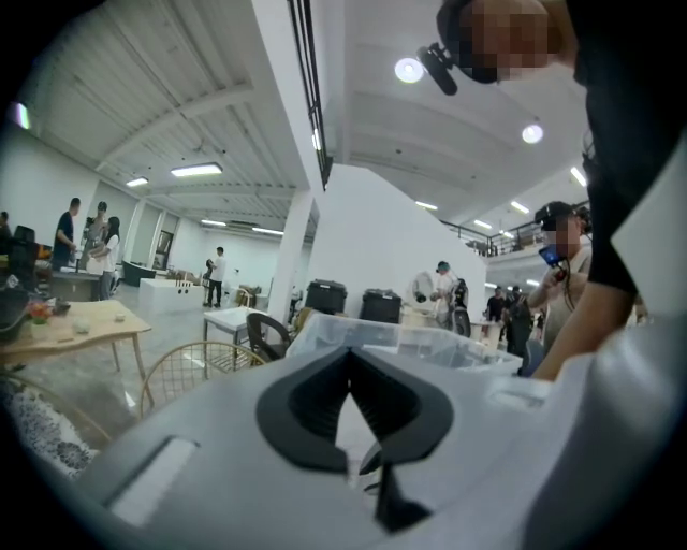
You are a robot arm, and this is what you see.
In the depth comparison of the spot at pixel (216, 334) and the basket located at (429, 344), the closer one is the basket located at (429, 344).
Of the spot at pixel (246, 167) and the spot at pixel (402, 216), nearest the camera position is the spot at pixel (246, 167).
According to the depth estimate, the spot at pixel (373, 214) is 11 feet from the camera.
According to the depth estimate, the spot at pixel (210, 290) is 12 feet from the camera.
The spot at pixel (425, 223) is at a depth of 11 feet.
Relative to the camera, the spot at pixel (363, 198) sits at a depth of 11 feet.
